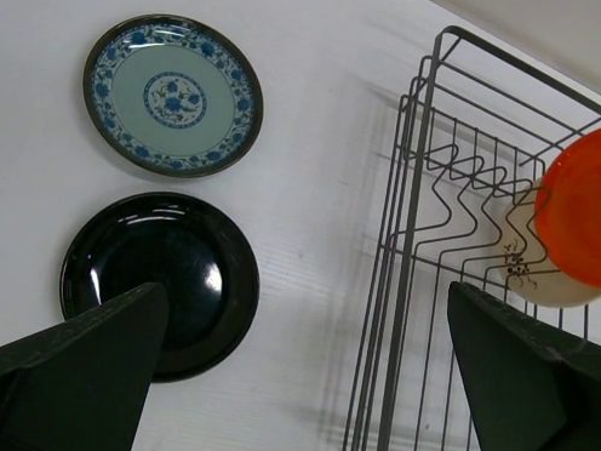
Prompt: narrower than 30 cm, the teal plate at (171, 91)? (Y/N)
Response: Y

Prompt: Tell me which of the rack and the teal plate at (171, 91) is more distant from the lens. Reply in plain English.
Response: I think the rack.

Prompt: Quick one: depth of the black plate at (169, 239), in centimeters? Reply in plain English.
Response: It's roughly 39 cm from the lens.

